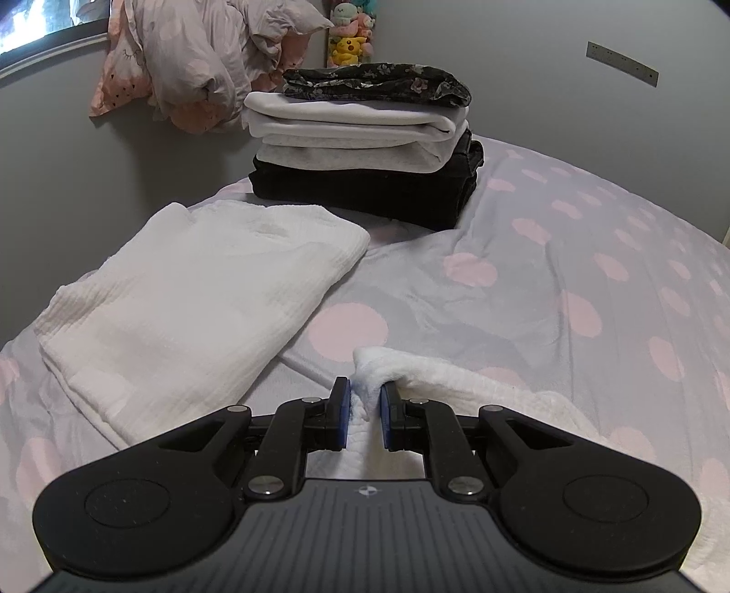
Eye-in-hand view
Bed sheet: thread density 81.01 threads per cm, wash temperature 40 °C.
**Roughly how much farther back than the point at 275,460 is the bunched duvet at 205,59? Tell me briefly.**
Close to 23.8 in.

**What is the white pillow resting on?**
The white pillow is resting on a bed covered with a polka-dot sheet.

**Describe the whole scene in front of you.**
You are facing a bed with a grey sheet covered in pale pink dots, with your black gripper in the foreground. A white pillow lies on the left, a stack of folded black and white fabric sits further back, and white cloth is bunched near your gripper. Behind the bed are grey walls, part of a window, a heap of pale bedding and some small plush toys.

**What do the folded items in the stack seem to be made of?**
Soft fabric

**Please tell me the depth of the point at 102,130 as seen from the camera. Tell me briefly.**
Roughly 29.6 in.

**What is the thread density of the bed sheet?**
The bed sheet's thread density is 81.01 threads per cm.

